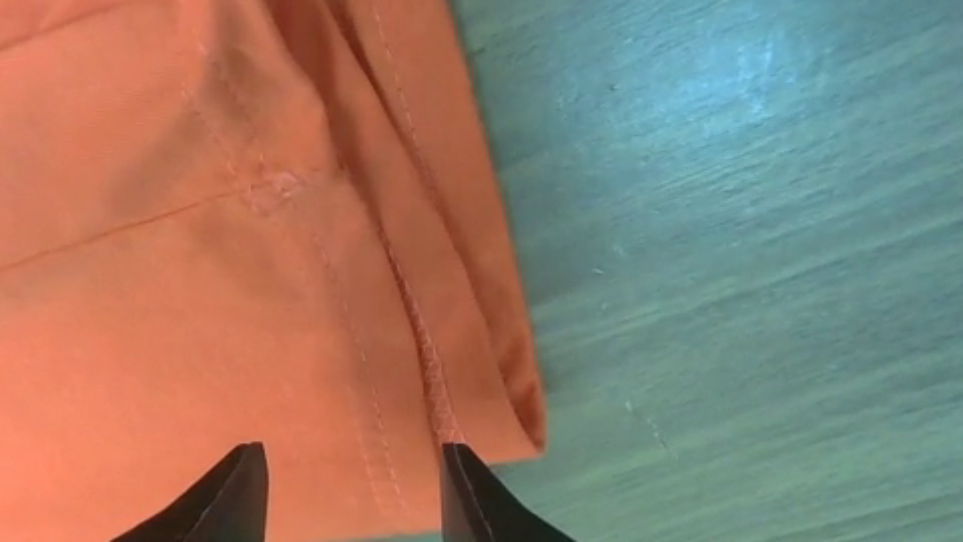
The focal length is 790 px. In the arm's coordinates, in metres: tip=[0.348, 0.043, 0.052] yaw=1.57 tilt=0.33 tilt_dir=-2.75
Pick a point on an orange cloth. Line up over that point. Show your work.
Orange cloth: pixel (117, 191)
Spot straight below the gripper: (372, 372)
Offset right in the picture ~ -0.051 m
Offset up in the picture ~ 0.041 m
Picture right, in the arm's axes = (cos(yaw), sin(yaw)) = (cos(1.57), sin(1.57)) = (0.001, 1.000)
Picture up, in the arm's axes = (-sin(yaw), cos(yaw)) = (-1.000, 0.001)
Move = offset right * picture right + offset up * picture up = -0.051 * (0.001, 1.000) + 0.041 * (-1.000, 0.001) = (-0.041, -0.051) m
New position = tip + move = (0.348, 0.043) + (-0.041, -0.051) = (0.307, -0.008) m
Length of the move = sqrt((-0.041)**2 + (-0.051)**2) = 0.065 m
Lined up before the move (within 0.02 m)? 0.065 >= 0.02, so no
